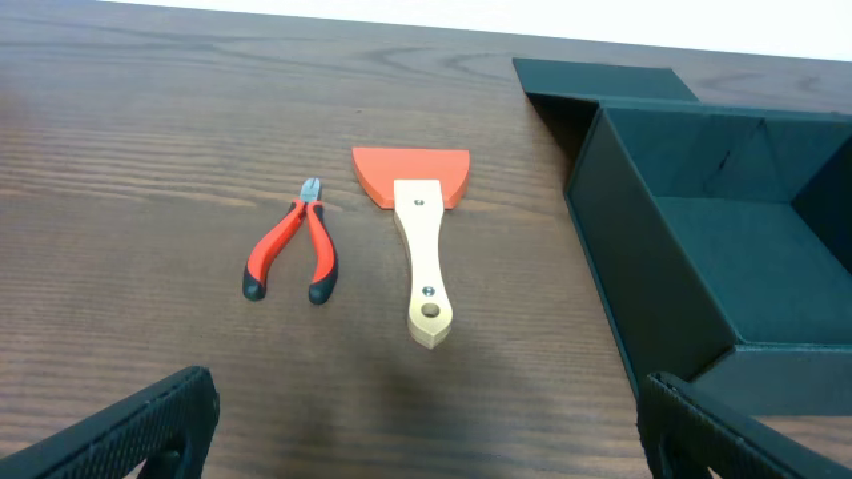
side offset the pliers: 3.3 in to the left
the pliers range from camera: 11.8 in
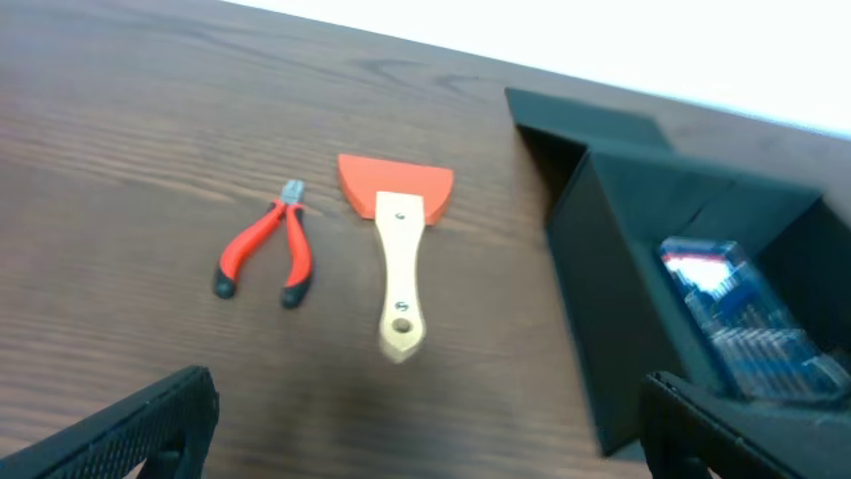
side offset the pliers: 3.9 in to the left
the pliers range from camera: 11.7 in
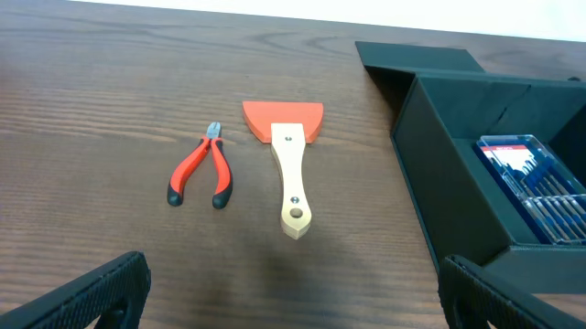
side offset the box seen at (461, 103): 6.8 in to the right
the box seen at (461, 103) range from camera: 12.2 in
